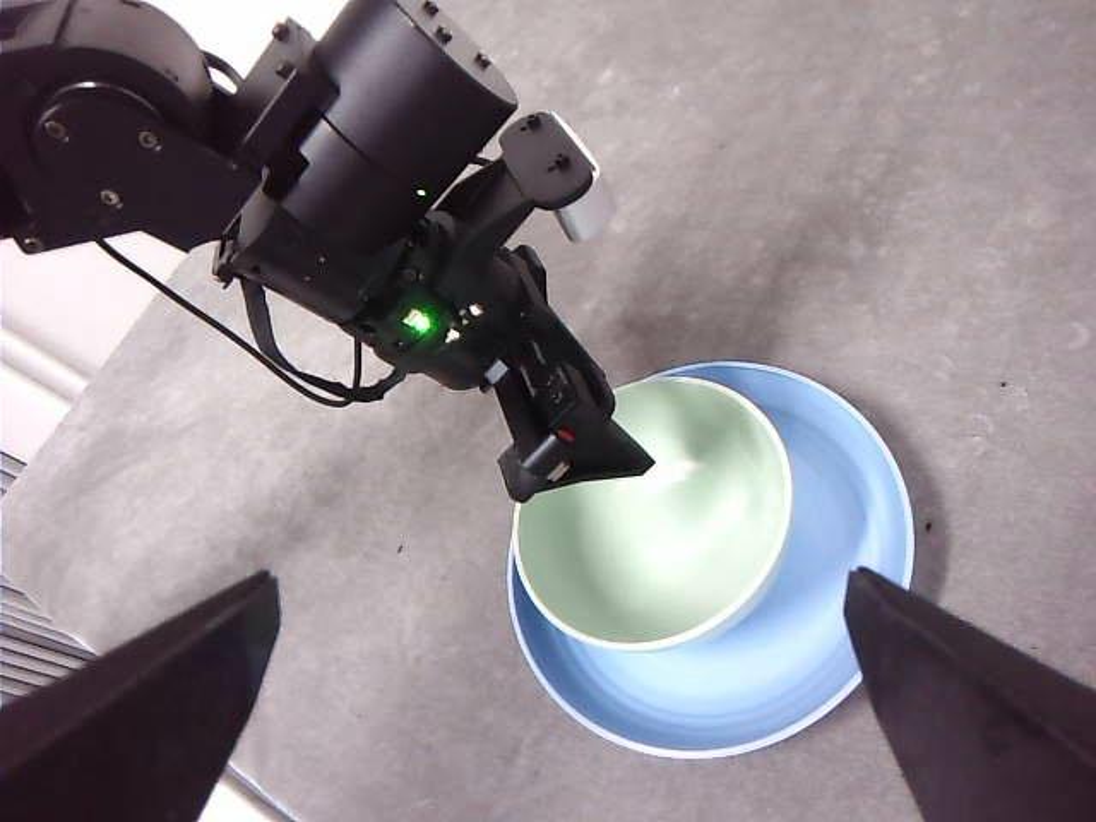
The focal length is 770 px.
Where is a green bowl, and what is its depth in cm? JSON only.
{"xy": [653, 560], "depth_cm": 39.6}
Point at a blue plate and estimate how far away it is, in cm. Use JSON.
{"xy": [728, 694], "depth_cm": 34.7}
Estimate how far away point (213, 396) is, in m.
0.67
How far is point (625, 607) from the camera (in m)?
0.38
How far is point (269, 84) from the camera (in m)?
0.24
